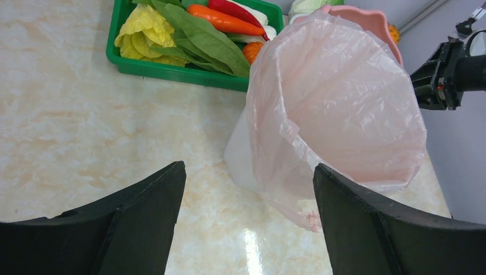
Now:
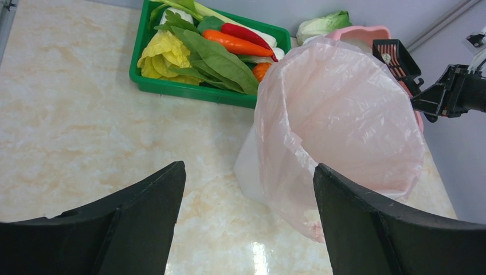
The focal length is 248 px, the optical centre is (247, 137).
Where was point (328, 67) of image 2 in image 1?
[325, 47]
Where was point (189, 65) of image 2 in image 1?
[173, 44]
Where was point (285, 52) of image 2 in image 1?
[278, 31]
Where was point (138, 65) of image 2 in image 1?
[116, 44]
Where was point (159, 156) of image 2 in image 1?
[143, 143]
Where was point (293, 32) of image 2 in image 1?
[286, 9]
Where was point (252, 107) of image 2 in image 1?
[243, 91]
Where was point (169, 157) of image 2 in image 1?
[154, 145]
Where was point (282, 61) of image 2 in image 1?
[276, 39]
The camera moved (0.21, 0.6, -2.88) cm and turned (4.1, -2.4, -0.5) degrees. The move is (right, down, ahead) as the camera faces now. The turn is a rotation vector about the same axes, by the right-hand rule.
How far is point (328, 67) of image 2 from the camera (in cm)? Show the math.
Match in image 1: (325, 47)
Lens distortion: small
Without the rotation = (325, 47) rotated by (-4.1, 2.4, 0.5) degrees = (335, 66)
Shift in x = 335 − 328 = 7 px, too small to triangulate
Depth by eye ≈ 36.6 cm
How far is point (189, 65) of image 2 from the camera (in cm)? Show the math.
Match in image 1: (173, 44)
Lens distortion: small
Without the rotation = (173, 44) rotated by (-4.1, 2.4, 0.5) degrees = (186, 64)
Shift in x = 186 − 189 = -3 px, too small to triangulate
Depth by eye ≈ 49.3 cm
